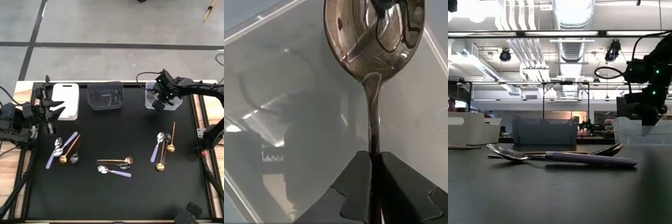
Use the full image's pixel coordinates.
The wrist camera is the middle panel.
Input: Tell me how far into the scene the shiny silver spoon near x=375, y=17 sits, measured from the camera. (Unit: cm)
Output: 10.0 cm.
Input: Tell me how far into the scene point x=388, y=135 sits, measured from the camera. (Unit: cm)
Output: 13.8 cm.
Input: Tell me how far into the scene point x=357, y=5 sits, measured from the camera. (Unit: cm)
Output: 10.0 cm.
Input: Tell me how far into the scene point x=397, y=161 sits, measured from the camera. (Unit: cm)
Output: 9.4 cm.
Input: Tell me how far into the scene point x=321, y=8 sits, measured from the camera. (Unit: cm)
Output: 13.6 cm.
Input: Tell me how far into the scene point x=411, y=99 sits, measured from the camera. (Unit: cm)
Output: 13.9 cm.
